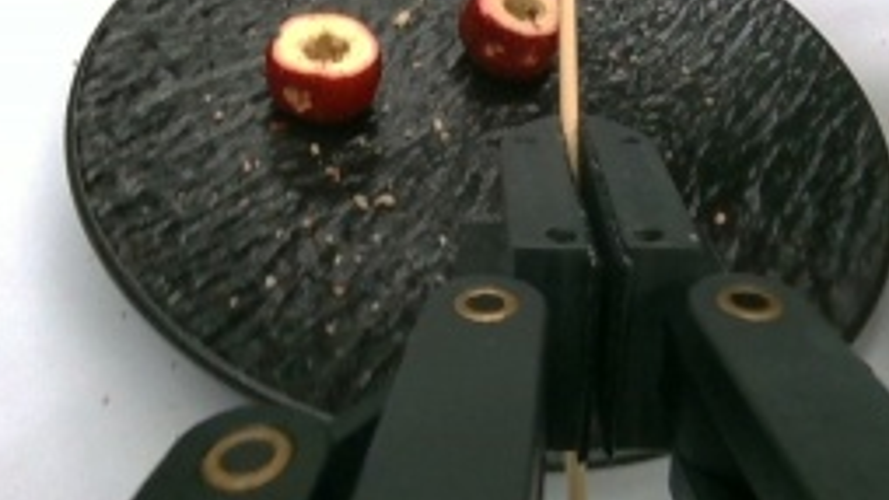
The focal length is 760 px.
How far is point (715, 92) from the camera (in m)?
0.22
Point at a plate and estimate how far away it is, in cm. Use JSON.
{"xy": [271, 225], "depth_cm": 16.9}
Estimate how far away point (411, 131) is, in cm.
20.1
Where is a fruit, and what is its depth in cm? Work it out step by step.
Position in the image: (323, 68)
Opposite edges: (267, 69), (379, 69)
Apparent size = 379 − 267 = 112 px
Physical size ≈ 2.7 cm
Depth = focal length × physical size ÷ apparent size = 760 × 2.7 ÷ 112 = 18.3 cm
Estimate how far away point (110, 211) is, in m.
0.16
